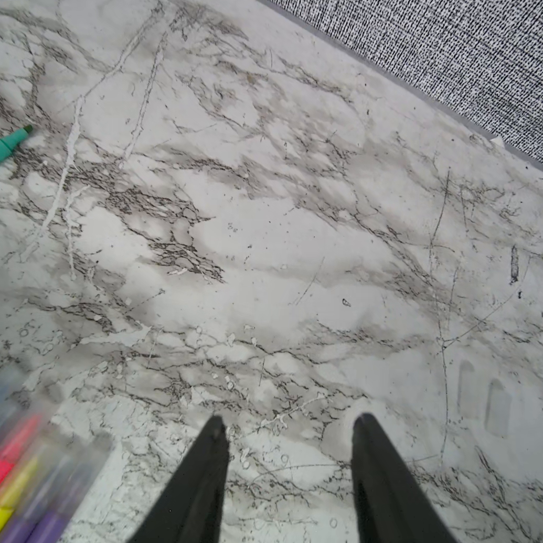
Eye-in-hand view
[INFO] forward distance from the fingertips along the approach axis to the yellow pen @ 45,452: 8.2cm
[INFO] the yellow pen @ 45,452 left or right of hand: left
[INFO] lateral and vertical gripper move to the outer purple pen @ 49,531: 14.7cm to the left / 15.3cm down
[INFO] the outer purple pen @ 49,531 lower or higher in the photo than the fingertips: lower
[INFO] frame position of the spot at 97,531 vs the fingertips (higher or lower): lower
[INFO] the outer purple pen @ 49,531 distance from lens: 21.1cm
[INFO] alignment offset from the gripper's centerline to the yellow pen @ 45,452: 16.1cm to the left / 12.8cm down
